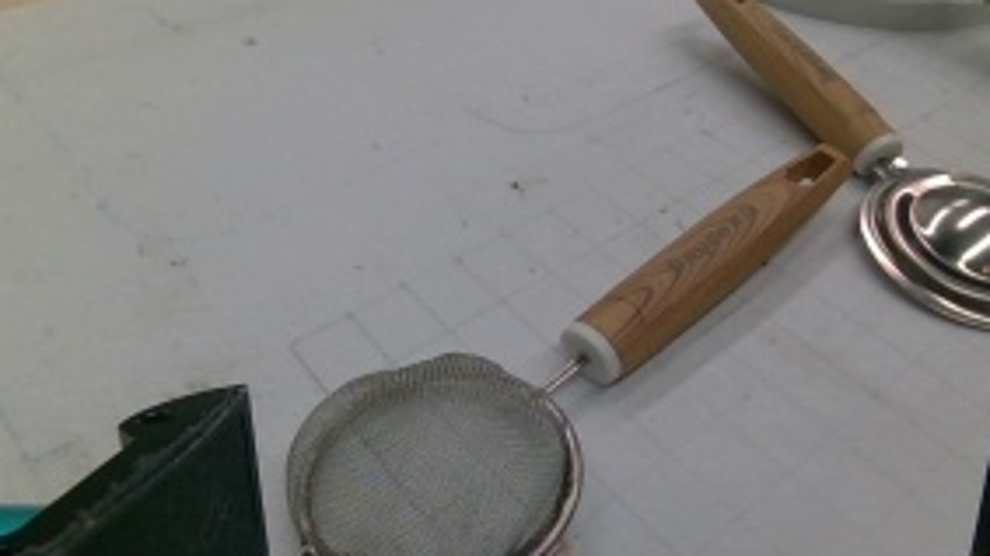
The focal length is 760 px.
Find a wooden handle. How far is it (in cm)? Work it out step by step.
Position in the image: (669, 295)
Edges: (688, 232), (734, 289)
Apparent size = √((734 − 688)² + (289 − 232)²) = 73 px
Real size ≈ 2.2 cm
Depth = focal length × real size ÷ apparent size = 760 × 2.2 ÷ 73 = 22.9 cm
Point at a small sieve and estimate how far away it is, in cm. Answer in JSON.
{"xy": [435, 459], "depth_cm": 19.6}
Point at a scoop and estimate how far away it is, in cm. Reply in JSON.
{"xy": [977, 253], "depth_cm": 24.5}
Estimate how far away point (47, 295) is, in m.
0.229
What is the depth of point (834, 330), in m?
0.229
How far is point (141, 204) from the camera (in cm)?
25.8
